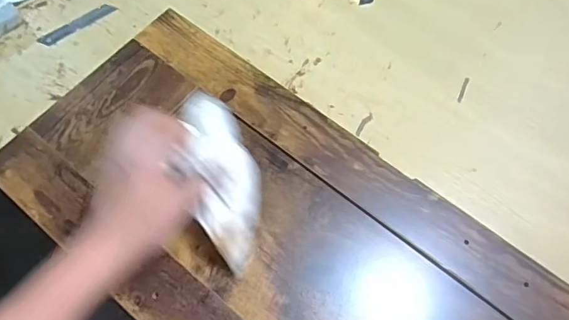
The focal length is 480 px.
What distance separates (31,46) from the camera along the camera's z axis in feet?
1.921

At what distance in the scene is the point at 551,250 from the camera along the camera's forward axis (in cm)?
50.3

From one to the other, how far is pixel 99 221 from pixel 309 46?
329 mm

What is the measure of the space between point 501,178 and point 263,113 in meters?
0.268

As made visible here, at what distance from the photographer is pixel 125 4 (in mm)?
604

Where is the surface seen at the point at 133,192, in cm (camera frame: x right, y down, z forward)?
(-11.8, 2.5, 38.1)

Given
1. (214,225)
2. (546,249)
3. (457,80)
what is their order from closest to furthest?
(214,225)
(546,249)
(457,80)

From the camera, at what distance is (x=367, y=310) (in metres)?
0.455

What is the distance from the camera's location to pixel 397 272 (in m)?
0.468

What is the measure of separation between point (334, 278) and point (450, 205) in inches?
5.39

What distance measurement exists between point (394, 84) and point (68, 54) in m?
0.395

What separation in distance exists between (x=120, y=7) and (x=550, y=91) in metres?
0.535

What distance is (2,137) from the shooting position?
535 mm

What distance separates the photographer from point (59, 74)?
22.46 inches

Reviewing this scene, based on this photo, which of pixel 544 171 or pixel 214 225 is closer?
pixel 214 225

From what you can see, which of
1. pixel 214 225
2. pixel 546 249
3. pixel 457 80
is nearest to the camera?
pixel 214 225

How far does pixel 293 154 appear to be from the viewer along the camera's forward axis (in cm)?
51.2

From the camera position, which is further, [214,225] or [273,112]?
[273,112]

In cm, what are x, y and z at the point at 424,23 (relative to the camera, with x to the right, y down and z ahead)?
(17.7, -17.2, 59.4)

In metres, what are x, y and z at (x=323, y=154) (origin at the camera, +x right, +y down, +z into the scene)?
(0.042, -0.006, 0.511)

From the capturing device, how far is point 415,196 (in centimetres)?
49.1

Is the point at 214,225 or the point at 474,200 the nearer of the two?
the point at 214,225

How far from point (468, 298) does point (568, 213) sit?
158mm
